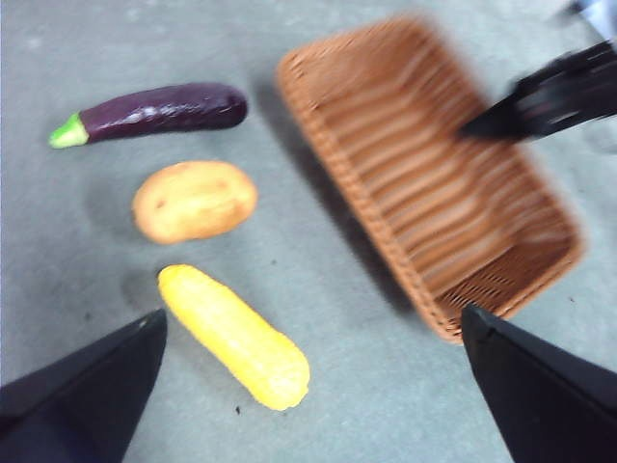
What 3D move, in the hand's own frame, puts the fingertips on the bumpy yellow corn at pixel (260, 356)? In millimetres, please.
left 37 mm, then down 112 mm, then forward 135 mm
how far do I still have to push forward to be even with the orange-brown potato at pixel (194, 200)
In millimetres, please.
~195 mm
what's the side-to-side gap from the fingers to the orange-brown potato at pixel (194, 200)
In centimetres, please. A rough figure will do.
left 9 cm
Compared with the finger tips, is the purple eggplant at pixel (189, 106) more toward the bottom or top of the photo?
top
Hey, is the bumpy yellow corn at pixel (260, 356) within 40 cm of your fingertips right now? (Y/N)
Y
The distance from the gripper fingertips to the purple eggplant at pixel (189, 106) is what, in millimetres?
~309 mm
